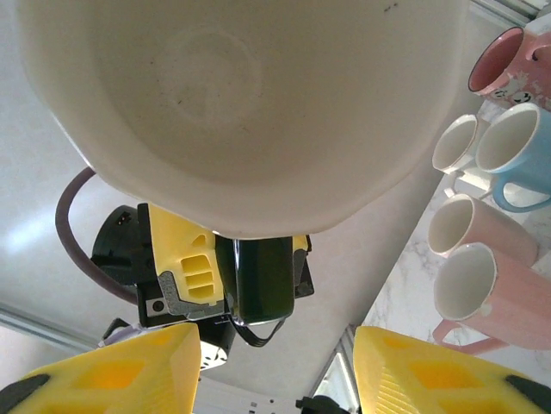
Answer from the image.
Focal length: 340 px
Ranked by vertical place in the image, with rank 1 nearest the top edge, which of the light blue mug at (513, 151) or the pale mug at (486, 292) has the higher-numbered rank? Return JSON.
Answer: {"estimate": "the pale mug"}
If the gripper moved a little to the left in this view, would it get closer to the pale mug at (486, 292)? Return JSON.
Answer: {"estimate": "no"}
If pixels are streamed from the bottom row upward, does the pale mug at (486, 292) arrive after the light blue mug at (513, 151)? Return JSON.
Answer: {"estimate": "no"}
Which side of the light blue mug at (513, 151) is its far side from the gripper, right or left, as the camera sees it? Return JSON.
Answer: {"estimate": "right"}
